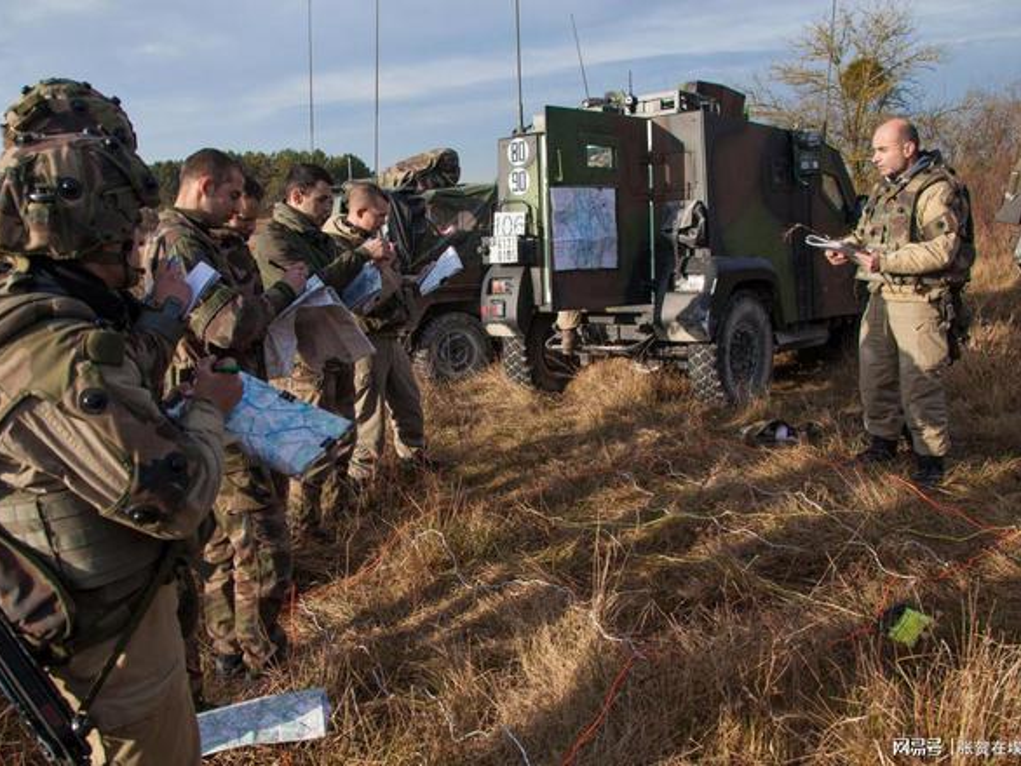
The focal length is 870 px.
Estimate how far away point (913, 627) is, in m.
2.736
